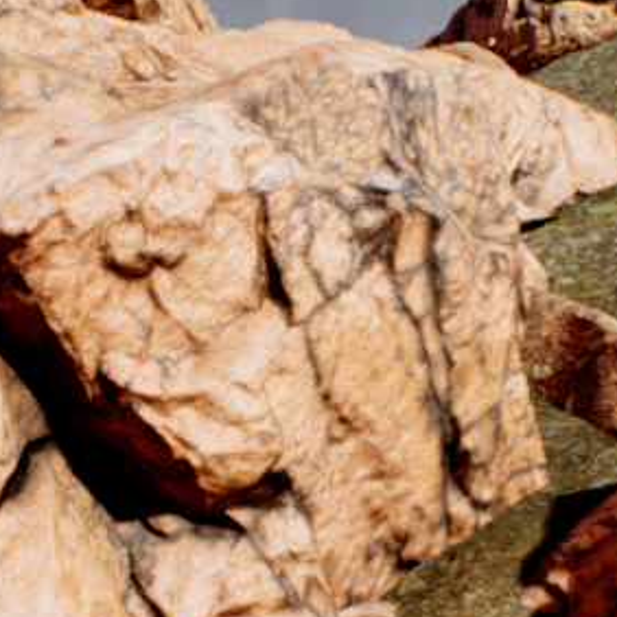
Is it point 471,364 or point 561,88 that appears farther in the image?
point 561,88

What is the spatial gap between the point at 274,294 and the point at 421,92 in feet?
29.4

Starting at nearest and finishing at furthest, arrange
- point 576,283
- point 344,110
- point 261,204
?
point 261,204 → point 344,110 → point 576,283

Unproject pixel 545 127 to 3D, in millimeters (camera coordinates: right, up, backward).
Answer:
(12482, 9593, -44183)

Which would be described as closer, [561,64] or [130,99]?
[130,99]

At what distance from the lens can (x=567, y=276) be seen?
3744 centimetres

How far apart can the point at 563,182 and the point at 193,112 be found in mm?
30842

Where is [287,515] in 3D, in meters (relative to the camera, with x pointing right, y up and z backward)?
(-0.56, -5.34, -17.78)

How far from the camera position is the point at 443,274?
20842 millimetres

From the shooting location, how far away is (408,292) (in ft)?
66.7

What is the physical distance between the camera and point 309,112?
817 inches

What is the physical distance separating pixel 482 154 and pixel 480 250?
3.99 metres

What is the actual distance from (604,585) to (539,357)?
42.7 feet

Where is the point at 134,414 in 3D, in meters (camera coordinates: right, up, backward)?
(-4.07, -2.47, -15.78)

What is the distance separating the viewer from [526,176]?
1624 inches

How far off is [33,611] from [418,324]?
12.7m

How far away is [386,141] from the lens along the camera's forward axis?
20.8 m

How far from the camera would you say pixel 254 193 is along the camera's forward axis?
18031mm

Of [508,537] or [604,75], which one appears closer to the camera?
[508,537]

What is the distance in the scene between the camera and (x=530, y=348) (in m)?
32.7

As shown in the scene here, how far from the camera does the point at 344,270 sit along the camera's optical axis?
18.6 meters

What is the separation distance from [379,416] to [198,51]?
24.3 m

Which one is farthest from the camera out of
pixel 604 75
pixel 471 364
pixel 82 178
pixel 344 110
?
pixel 604 75
